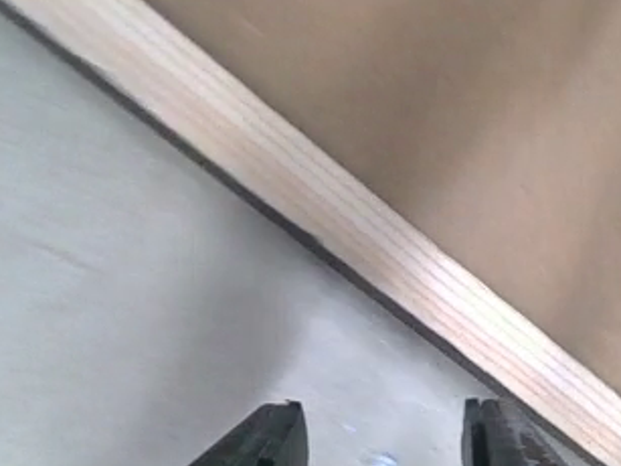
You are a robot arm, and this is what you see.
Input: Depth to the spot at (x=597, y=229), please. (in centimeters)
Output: 19.6
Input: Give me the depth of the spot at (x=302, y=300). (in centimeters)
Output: 18.6
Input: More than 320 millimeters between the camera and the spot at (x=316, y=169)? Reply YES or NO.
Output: NO
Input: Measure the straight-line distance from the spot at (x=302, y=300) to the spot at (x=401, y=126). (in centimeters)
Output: 4.2
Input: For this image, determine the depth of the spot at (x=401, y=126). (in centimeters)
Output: 18.2
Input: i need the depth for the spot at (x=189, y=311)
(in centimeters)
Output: 17.9
